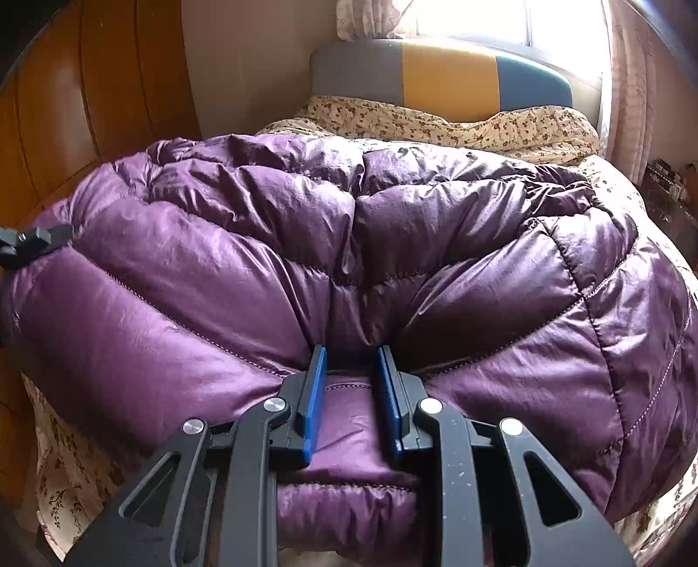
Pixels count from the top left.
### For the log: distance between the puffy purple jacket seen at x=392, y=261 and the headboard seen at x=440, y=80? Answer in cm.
99.7

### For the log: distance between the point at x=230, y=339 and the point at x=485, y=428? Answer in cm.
10.5

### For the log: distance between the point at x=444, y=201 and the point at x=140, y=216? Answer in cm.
16.5

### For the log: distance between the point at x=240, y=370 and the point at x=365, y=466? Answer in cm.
6.4

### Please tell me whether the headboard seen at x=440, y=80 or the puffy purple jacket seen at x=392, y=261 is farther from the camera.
headboard

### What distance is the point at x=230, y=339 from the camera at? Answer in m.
0.109

